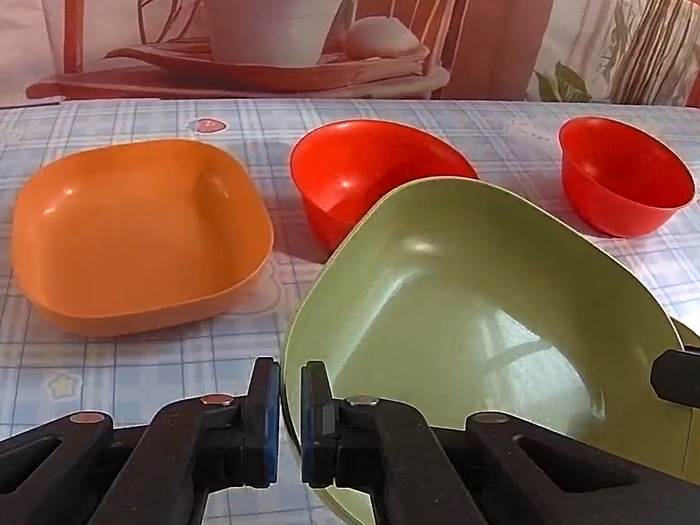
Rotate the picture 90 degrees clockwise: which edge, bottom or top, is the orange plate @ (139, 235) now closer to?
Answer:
top
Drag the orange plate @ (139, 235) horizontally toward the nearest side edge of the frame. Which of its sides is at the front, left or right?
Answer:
left
